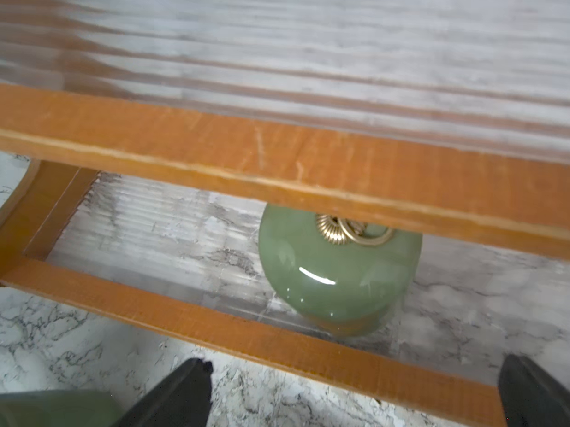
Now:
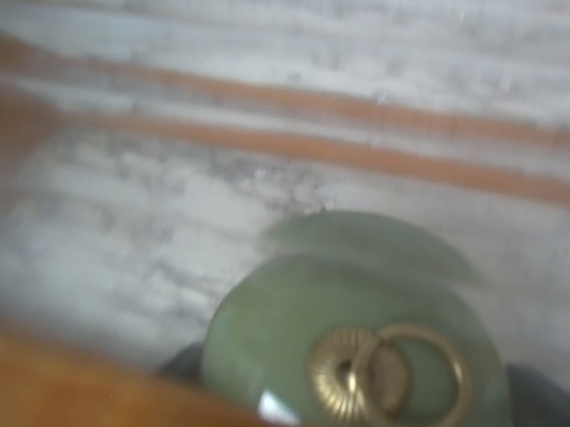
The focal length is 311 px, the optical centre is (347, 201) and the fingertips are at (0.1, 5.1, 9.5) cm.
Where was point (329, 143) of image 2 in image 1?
[335, 124]
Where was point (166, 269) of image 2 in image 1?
[219, 213]
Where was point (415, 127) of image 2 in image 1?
[399, 113]
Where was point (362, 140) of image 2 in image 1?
[361, 119]
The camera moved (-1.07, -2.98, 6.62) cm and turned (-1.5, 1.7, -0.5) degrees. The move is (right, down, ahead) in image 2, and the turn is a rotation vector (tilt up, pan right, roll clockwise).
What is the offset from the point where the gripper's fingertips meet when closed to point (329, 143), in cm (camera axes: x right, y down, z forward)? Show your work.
In image 1: (335, 124)
Lens distortion: small, but non-square pixels can throw off triangulation
Depth ~ 20.3 cm
Right of the camera ~ -1.2 cm
Down from the camera ~ -3.5 cm
From the fingertips = (right, down, depth) - fingertips = (-1.2, -3.5, 20.3) - (0.1, 5.1, 9.5) = (-1.3, -8.6, 10.8) cm
Between the fingers? no
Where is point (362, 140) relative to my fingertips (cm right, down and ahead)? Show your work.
In image 1: (361, 119)
Lens distortion: small, but non-square pixels can throw off triangulation
Depth ~ 20.3 cm
Right of the camera ~ 1.0 cm
Down from the camera ~ -3.7 cm
From the fingertips = (right, down, depth) - fingertips = (1.0, -3.7, 20.3) - (0.1, 5.1, 9.5) = (0.9, -8.8, 10.8) cm
Between the fingers? no
